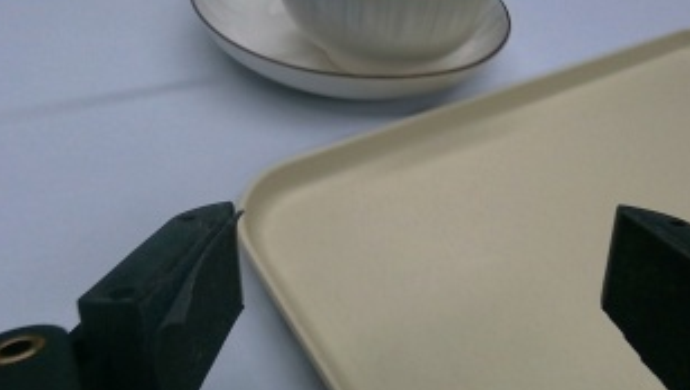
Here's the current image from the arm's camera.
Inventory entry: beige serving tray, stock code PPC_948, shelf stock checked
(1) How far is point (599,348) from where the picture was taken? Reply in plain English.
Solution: The depth at point (599,348) is 17.2 cm.
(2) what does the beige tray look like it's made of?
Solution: The tray looks like it's made of plastic.
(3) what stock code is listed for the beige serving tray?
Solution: The stock code listed is PPC_948.
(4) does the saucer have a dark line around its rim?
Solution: Yes, it does.
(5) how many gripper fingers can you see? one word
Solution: Two
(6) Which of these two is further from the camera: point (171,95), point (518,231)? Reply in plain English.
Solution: Comparing point (171,95) with point (518,231), the object at greater depth is point (171,95).
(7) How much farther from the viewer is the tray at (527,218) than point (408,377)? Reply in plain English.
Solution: Along the optical axis, the tray at (527,218) is offset behind point (408,377) by 5.6 cm.
